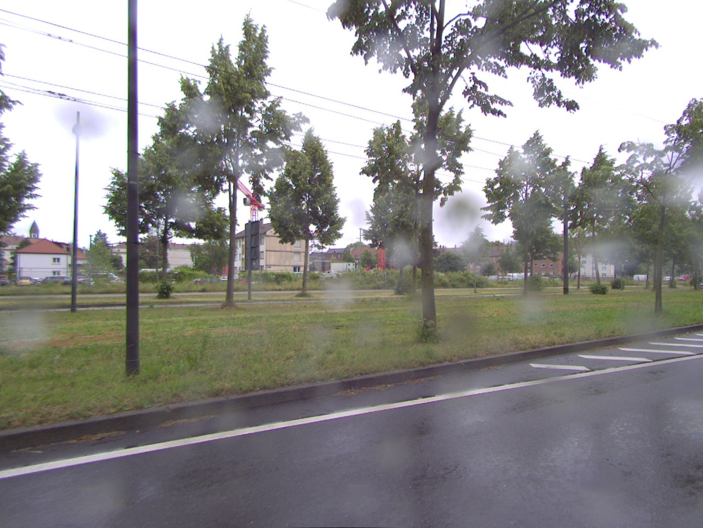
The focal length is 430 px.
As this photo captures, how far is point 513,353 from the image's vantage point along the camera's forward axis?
24.2ft

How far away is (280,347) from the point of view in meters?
7.87

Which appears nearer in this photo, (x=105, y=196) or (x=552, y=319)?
(x=552, y=319)

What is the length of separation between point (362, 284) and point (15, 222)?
31.5 m

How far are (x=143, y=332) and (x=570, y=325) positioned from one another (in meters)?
10.5

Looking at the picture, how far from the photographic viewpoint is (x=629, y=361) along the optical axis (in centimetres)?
761

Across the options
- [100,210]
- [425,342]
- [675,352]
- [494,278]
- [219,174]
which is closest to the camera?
[425,342]

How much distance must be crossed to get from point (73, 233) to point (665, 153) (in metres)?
18.9

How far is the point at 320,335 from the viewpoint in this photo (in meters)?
9.54

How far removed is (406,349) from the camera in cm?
756

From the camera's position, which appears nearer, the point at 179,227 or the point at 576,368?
the point at 576,368

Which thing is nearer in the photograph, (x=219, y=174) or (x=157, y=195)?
(x=219, y=174)

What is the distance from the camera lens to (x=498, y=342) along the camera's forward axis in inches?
320

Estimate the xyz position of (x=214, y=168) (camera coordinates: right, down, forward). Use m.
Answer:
(-5.05, -3.37, 15.84)

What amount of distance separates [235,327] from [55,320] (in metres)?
6.51

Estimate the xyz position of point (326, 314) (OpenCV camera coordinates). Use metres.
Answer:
(-0.86, 1.66, 14.68)

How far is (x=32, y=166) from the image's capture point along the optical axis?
2227cm

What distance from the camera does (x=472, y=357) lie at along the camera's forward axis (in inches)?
267

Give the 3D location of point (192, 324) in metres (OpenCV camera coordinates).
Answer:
(-4.48, 1.63, 12.09)

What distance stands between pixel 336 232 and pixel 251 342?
23.7m

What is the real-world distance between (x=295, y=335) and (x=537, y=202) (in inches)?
919

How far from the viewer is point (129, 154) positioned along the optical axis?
5.02 metres

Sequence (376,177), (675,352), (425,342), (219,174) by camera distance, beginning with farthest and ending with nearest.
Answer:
1. (376,177)
2. (219,174)
3. (675,352)
4. (425,342)
